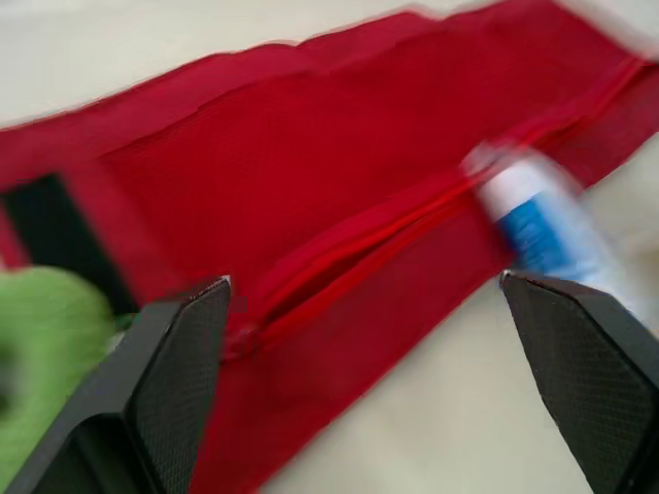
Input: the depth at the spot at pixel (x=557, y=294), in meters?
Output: Depth: 0.078 meters.
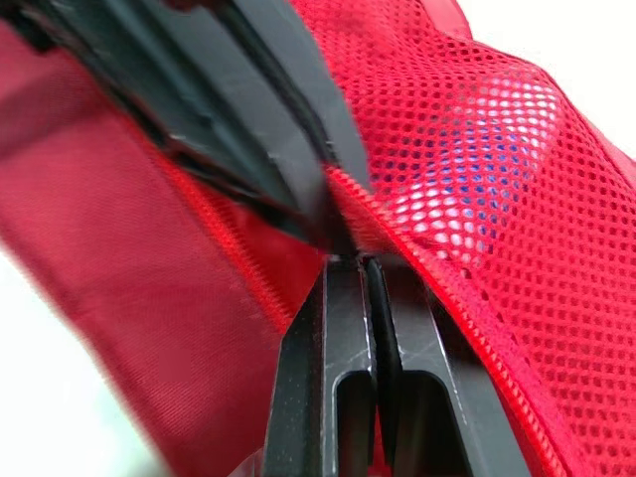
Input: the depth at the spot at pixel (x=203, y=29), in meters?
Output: Depth: 0.060 meters.
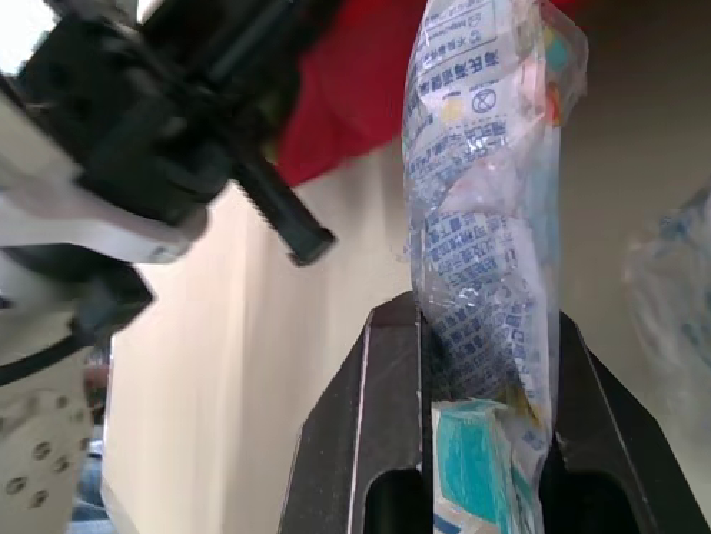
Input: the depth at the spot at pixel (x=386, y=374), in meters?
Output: Depth: 0.069 meters.
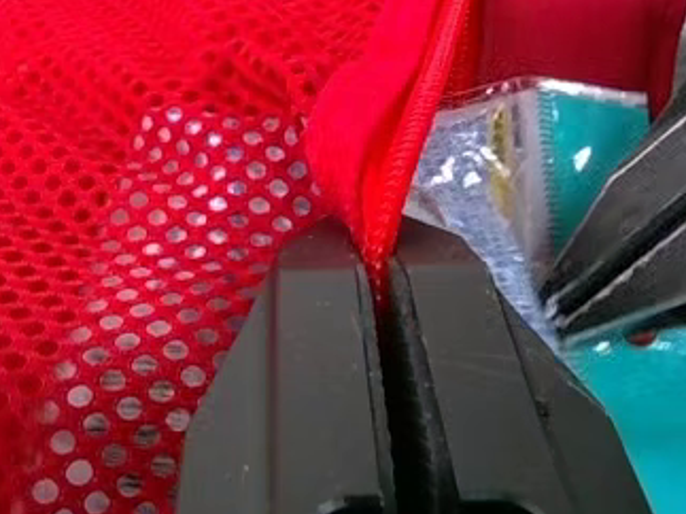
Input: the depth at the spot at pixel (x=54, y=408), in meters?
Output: Depth: 0.096 meters.
